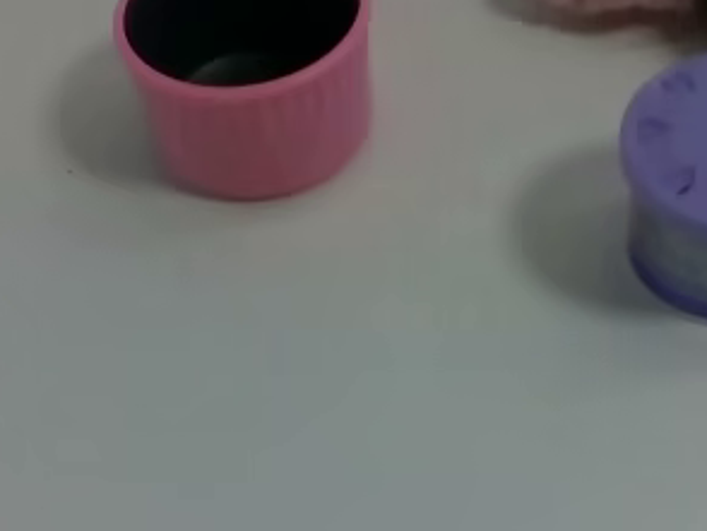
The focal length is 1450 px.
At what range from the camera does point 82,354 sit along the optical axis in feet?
1.528

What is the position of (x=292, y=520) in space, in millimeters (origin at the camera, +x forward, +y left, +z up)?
(417, 18, -73)

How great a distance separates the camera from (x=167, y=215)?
505mm

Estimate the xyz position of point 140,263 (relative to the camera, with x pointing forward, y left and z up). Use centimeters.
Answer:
(49.1, 7.1, 0.1)

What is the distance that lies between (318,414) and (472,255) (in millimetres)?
80

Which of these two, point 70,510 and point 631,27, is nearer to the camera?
point 70,510

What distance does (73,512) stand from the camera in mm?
425

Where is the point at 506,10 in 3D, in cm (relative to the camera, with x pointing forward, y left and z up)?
(56.6, -5.9, 9.9)

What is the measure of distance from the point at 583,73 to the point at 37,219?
20.4cm

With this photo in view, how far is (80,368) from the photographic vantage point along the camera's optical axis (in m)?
0.461

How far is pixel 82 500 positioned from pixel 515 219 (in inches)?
6.71

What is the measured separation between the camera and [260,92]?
0.466 metres

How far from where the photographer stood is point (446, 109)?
531 mm

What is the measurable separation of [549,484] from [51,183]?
0.212 meters

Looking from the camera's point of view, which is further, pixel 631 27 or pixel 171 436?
pixel 631 27

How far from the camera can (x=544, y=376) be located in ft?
1.464

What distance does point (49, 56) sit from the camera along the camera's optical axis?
22.31 inches

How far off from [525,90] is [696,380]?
14.3 cm

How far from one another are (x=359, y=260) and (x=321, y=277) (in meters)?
0.015

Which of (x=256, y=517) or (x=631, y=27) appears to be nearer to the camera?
(x=256, y=517)

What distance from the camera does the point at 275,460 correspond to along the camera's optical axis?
1.418 feet
